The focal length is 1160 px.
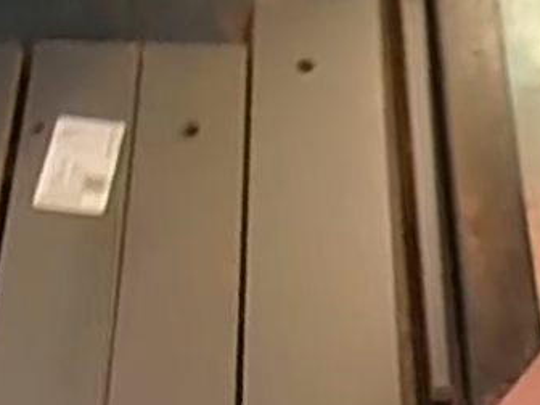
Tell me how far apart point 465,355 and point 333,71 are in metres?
0.203

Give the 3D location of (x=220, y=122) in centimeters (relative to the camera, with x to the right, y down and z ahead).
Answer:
(-2.9, -4.6, 67.4)

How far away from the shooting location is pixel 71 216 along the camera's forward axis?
63.6 cm

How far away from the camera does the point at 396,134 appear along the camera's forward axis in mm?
692

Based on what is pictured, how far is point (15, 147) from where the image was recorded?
670 millimetres

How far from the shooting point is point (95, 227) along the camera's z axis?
63.5 centimetres

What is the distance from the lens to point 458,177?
0.637 metres

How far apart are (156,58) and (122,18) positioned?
0.132 m

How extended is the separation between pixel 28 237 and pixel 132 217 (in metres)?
0.058

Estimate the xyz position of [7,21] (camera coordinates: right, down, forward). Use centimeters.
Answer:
(-18.2, -12.6, 80.1)

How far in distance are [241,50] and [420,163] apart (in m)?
0.130

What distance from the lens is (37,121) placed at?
66.7 centimetres

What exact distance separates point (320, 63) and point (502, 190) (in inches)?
5.40

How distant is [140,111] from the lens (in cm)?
65.8

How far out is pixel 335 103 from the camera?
69.8 cm

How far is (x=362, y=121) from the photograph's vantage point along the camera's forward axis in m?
0.702

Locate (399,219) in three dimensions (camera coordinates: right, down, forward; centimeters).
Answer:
(7.5, 1.0, 66.9)

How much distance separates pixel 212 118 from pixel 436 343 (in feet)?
0.608
